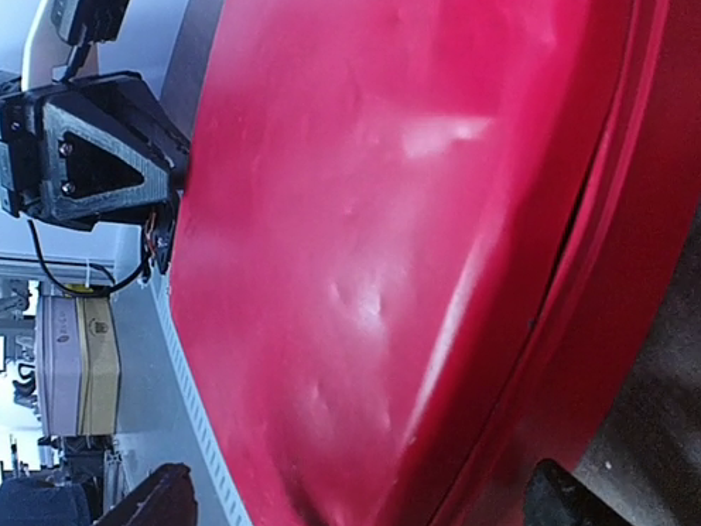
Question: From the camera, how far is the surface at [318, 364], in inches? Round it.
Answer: Looks like 4 in.

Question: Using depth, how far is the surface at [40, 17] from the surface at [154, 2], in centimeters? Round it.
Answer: 40 cm or so.

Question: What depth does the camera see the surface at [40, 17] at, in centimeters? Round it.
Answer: Close to 18 cm.

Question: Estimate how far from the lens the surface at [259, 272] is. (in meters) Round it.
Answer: It's 0.12 m away.

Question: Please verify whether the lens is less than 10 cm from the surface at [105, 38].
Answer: No.

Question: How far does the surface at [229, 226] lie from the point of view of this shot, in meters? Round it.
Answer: 0.14 m from the camera.

